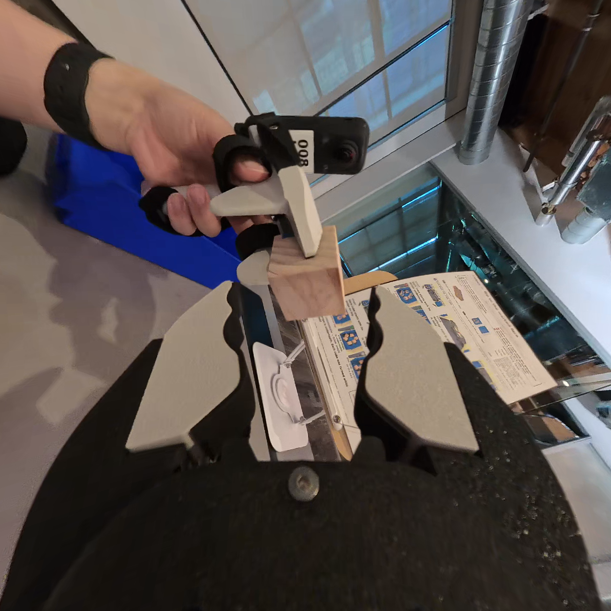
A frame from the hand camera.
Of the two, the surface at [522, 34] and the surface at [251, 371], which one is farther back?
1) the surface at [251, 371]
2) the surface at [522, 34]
2) the surface at [522, 34]
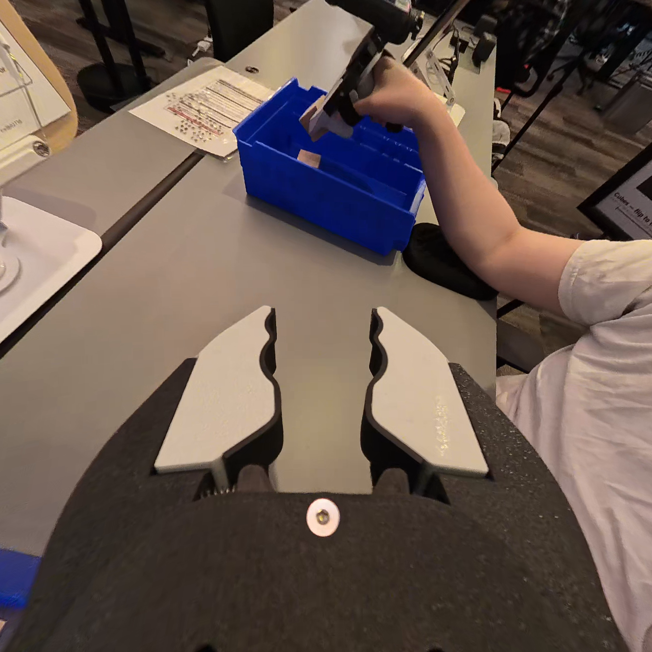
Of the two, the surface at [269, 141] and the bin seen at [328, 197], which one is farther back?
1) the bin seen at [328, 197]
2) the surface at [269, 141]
2) the surface at [269, 141]
